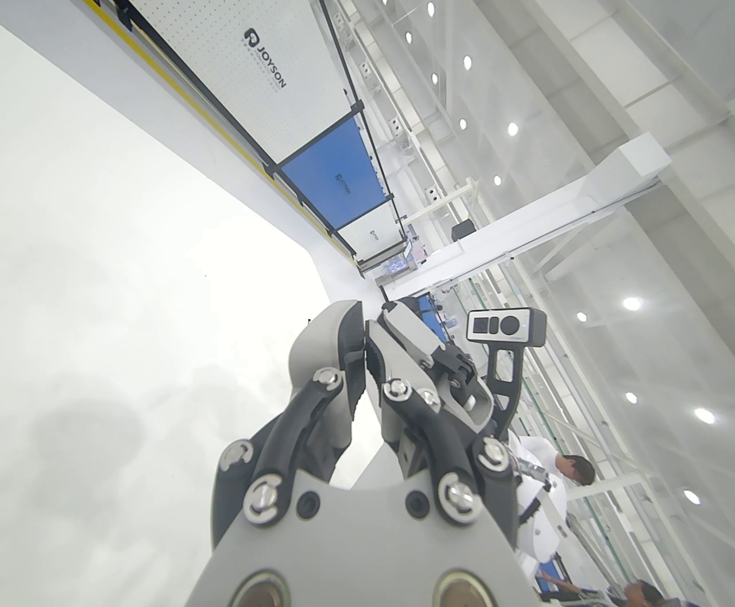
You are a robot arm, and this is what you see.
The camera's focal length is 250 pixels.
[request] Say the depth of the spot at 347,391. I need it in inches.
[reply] I'd say 3.8 inches.
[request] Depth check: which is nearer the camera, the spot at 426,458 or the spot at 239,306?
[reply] The spot at 426,458 is in front.
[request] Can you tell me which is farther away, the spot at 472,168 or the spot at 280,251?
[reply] the spot at 472,168
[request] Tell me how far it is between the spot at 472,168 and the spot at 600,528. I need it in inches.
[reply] Roughly 243.5 inches in a straight line.
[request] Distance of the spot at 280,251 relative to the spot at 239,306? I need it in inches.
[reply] ~9.6 inches
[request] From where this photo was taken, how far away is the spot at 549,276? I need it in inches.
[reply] Roughly 163.8 inches.
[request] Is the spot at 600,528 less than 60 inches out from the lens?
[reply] No
